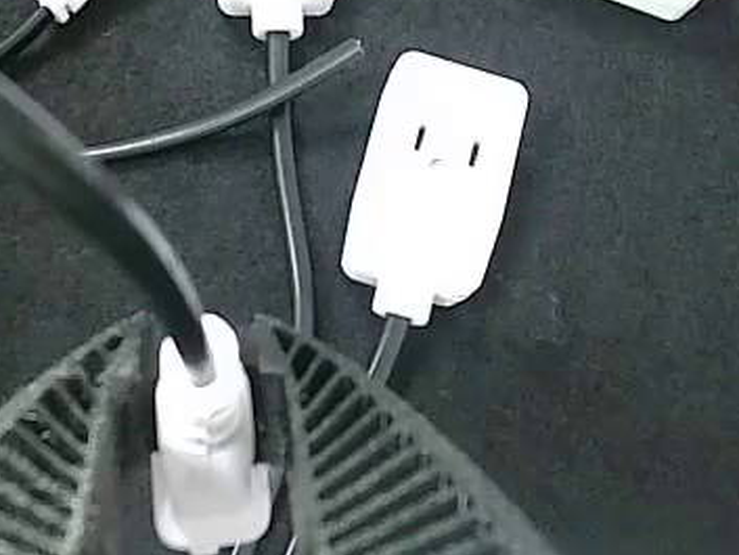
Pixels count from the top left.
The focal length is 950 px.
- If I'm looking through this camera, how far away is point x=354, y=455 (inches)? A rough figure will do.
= 4
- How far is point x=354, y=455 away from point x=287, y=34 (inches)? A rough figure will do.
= 5
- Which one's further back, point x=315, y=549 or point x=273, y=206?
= point x=273, y=206
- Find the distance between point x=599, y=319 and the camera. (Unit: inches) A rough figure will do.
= 8
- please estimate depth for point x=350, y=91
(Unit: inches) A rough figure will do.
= 9
